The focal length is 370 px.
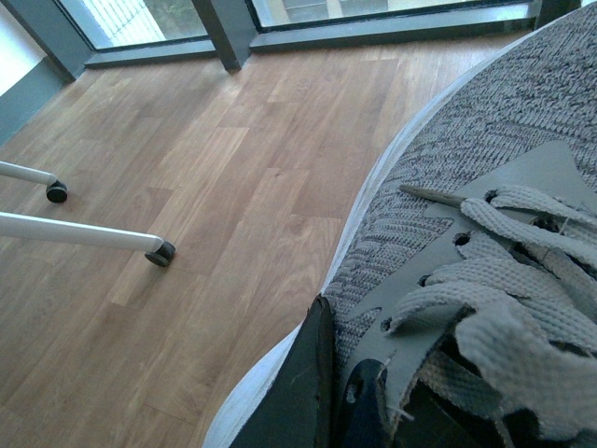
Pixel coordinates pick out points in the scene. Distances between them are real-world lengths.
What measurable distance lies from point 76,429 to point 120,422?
8.8 centimetres

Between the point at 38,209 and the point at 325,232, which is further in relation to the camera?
the point at 38,209

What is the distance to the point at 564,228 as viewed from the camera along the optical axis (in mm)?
75

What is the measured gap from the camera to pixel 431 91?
0.820 metres

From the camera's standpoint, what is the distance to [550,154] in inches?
3.53

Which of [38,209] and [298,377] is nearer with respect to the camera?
[298,377]

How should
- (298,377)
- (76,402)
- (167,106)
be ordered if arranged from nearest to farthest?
(298,377)
(76,402)
(167,106)

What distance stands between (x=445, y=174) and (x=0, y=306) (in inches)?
42.41

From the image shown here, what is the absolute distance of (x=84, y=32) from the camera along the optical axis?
1.530 m

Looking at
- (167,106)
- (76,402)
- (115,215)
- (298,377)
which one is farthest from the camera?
(167,106)

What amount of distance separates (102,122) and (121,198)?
0.491 metres

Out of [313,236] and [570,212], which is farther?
[313,236]

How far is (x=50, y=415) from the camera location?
647 mm

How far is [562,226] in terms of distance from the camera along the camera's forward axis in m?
0.076

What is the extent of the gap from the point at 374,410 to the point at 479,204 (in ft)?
0.164

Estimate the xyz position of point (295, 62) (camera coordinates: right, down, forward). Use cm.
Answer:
(-1.1, -50.8, 112.7)

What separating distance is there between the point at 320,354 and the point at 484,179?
0.058m

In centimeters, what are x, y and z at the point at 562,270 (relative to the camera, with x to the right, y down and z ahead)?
(5.1, 0.8, 7.1)

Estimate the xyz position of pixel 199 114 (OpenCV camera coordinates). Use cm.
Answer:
(-30.1, -34.7, 112.2)

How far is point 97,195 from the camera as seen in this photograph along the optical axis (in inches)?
39.98

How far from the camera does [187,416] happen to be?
0.564m

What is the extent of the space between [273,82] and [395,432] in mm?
1136

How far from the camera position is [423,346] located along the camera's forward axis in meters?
0.067
